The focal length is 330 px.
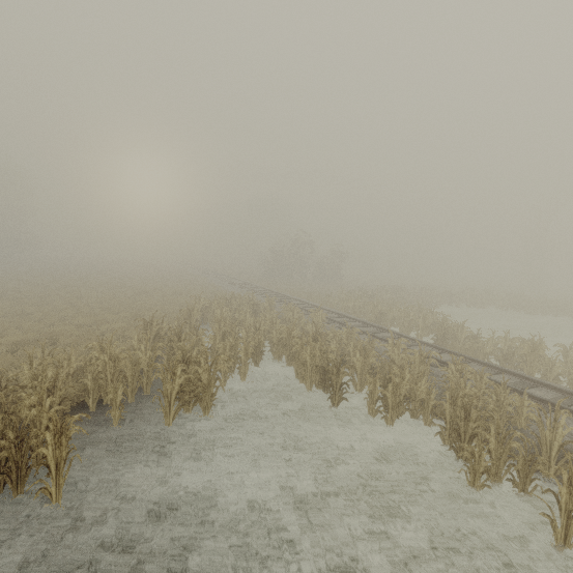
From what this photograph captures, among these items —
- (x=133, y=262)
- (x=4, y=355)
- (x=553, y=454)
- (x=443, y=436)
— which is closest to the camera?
(x=553, y=454)

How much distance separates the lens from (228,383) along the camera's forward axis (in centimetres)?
1214

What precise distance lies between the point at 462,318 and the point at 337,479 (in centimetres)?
2593

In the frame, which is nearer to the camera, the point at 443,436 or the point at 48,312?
the point at 443,436

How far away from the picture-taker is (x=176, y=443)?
843cm

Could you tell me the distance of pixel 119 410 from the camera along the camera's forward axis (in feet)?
29.3

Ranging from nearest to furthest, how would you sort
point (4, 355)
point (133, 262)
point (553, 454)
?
1. point (553, 454)
2. point (4, 355)
3. point (133, 262)

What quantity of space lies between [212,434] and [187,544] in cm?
321

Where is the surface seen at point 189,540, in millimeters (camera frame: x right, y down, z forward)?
(-1663, 4306, 5871)

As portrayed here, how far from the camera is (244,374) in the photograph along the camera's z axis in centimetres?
1227

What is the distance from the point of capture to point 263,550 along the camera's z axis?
5802mm

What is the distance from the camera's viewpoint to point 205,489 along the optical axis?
7.03 meters

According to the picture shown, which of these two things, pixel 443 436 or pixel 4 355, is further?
pixel 4 355

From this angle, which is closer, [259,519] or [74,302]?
[259,519]

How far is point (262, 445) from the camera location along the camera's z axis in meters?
8.70

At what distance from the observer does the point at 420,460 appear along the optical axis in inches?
340

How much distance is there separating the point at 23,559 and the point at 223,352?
7519 mm

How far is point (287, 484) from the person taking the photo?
739 centimetres

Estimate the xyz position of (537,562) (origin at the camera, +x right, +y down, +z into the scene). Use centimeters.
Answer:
(435, 477, 608)

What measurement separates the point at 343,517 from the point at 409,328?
15.1 metres
